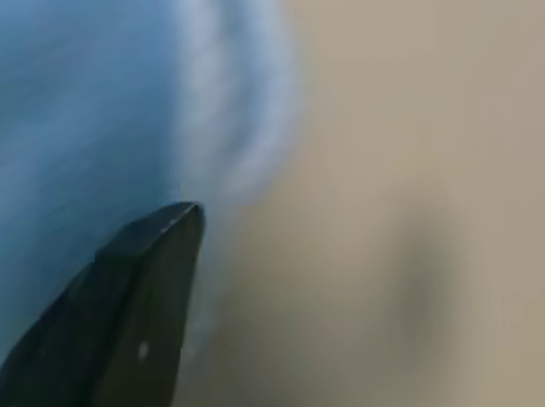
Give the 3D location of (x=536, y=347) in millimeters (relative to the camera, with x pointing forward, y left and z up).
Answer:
(215, -83, -45)

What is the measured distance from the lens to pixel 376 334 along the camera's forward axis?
180 millimetres

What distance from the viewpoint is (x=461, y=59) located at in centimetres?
18.5

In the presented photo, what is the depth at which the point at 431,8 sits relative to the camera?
0.177 meters

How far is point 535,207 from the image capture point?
207 mm

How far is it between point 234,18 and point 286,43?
0.017m

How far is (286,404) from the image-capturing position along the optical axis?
0.168 meters

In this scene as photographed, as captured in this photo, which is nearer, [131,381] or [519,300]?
[131,381]

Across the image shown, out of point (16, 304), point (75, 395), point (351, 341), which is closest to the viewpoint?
point (75, 395)

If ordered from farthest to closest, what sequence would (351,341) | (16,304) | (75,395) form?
(351,341) → (16,304) → (75,395)

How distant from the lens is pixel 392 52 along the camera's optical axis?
0.172 meters

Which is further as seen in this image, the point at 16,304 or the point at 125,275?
the point at 16,304

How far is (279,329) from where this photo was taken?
16.5 cm

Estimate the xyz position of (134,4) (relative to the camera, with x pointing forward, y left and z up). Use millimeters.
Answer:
(129, 25, 37)

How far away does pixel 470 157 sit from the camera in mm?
190

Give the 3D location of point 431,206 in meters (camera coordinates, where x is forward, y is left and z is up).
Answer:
(0.185, -0.043, -0.001)

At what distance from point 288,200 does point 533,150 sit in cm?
8.6

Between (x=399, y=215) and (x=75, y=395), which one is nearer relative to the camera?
(x=75, y=395)

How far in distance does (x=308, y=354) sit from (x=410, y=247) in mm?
39

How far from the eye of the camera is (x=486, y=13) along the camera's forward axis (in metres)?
0.188

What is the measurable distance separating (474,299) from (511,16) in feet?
0.266

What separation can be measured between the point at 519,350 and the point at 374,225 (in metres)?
0.072
